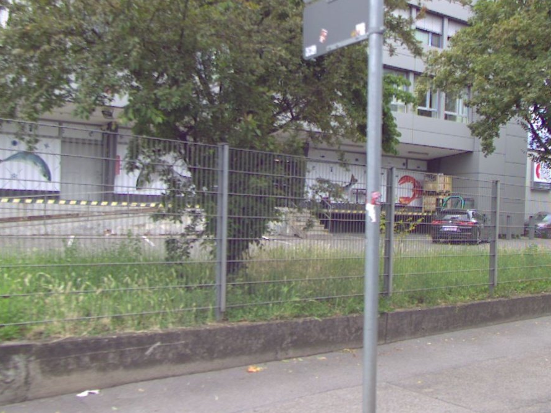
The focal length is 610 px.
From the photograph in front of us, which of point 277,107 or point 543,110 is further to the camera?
point 543,110

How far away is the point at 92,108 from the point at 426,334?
458cm

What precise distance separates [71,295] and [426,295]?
4698 millimetres

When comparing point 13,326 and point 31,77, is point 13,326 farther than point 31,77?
No

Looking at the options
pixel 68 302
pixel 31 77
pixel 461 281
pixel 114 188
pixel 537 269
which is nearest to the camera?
pixel 68 302

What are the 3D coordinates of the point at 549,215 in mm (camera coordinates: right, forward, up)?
(4367, 10088, -145)

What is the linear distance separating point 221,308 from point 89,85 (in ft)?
7.36

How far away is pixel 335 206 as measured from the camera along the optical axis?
2962cm

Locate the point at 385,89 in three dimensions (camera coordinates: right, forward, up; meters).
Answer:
(0.61, 3.47, 0.62)

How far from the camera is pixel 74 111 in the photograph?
5381 millimetres

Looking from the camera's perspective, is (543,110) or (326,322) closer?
(326,322)

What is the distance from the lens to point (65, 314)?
16.3 ft

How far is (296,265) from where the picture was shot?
32.2 feet

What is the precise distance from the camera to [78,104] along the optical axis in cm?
539

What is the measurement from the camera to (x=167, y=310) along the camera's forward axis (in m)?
5.27

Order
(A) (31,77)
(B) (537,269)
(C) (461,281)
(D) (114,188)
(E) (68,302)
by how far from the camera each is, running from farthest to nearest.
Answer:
(D) (114,188)
(B) (537,269)
(C) (461,281)
(A) (31,77)
(E) (68,302)

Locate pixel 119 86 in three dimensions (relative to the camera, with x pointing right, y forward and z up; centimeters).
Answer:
(-147, 574, 108)

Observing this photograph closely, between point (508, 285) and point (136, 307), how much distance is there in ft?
21.5

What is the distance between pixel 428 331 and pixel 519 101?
33.5ft

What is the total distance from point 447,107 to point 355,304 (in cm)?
2815

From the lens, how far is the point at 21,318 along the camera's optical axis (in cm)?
459

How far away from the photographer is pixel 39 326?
4723 mm

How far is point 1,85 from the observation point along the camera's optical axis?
575 centimetres
